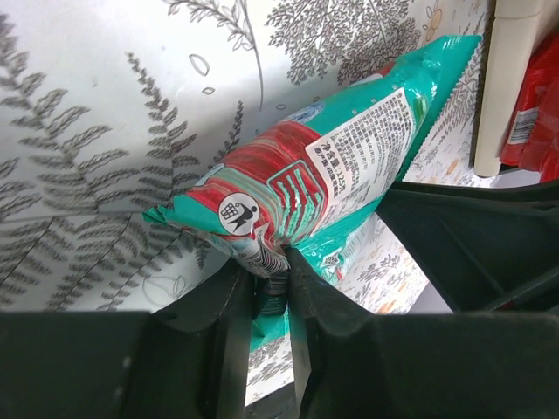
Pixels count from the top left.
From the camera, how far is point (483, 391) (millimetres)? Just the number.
29

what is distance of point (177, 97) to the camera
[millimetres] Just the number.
108

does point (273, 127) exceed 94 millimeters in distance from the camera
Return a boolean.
true

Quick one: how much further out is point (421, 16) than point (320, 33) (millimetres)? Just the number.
41

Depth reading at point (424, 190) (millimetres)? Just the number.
206

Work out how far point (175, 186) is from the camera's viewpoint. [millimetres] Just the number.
125

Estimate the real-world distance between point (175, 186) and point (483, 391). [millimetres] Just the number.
113

